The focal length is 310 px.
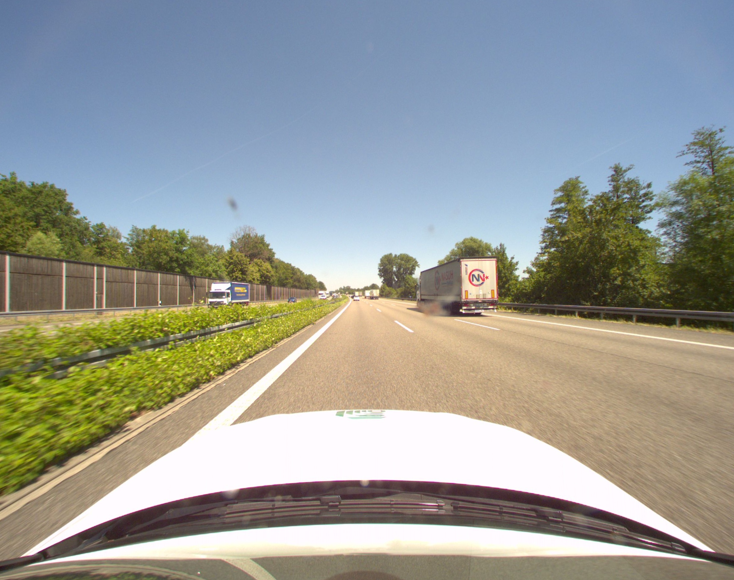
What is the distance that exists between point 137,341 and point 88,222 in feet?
226

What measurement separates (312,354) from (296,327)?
505cm

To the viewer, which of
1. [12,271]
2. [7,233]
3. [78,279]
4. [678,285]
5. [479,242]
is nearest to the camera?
[678,285]

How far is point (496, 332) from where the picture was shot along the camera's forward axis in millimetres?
12273

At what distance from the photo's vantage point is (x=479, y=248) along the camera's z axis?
72.0m

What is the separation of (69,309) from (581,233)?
3964 centimetres

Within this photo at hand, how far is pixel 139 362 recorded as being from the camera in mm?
5055

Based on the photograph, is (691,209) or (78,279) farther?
(78,279)

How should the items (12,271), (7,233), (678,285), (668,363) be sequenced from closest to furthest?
(668,363), (678,285), (12,271), (7,233)

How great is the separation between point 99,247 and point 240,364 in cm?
6568

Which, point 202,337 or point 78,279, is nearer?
point 202,337

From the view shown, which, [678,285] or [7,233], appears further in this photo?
[7,233]

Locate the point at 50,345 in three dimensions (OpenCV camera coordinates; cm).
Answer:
(-428, 74, 397)

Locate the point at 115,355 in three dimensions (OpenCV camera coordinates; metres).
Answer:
(-4.32, 1.11, 5.09)

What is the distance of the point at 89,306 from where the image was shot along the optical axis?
27.0 meters

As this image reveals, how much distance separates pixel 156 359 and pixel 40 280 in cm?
2819

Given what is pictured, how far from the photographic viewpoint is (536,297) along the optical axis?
2856 centimetres

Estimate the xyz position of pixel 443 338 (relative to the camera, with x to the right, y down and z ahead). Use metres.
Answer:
(2.62, 1.68, 10.75)

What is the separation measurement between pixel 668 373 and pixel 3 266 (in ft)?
111

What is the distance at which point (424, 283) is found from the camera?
3291 centimetres

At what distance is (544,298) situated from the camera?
28.0 meters

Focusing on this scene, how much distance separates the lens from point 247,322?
435 inches

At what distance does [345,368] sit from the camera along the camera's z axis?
21.3ft
